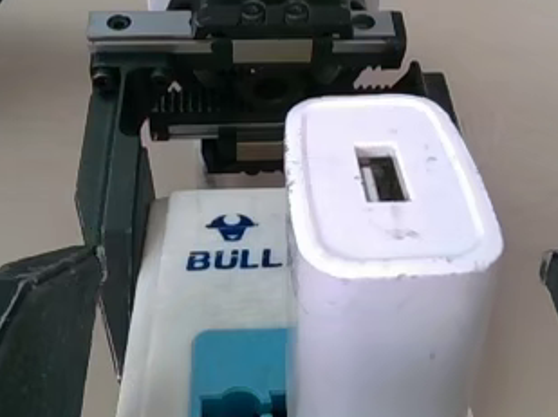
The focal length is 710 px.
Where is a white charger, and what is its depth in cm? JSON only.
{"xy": [392, 302], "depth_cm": 7.9}
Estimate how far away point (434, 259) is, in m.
0.078
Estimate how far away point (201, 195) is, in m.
0.156
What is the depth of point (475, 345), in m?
0.083
